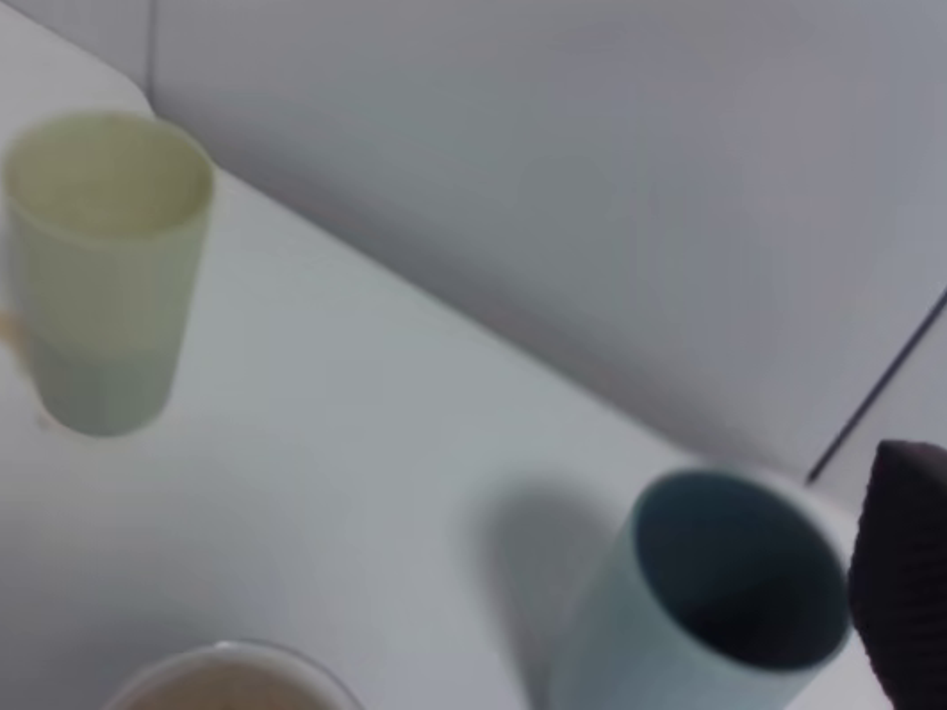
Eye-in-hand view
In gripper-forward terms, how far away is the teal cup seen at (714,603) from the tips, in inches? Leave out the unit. 7.0
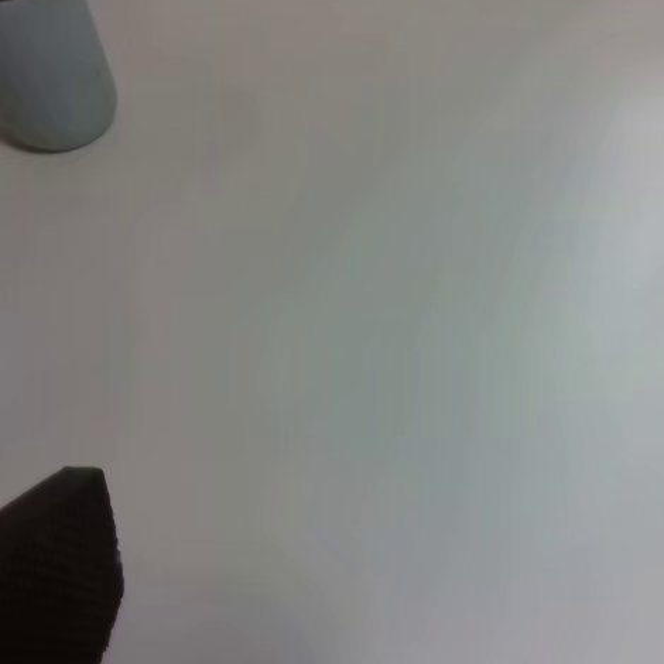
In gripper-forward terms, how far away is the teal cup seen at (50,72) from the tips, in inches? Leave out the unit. 12.2
